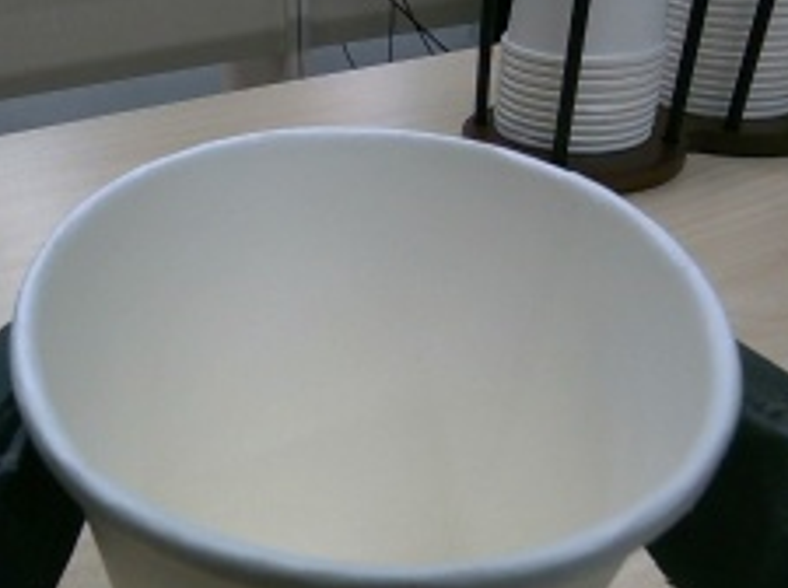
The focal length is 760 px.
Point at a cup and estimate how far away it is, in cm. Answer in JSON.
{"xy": [376, 355], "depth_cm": 10.2}
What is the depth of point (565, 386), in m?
0.09
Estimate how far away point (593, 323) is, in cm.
8.7
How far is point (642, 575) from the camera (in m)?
0.17
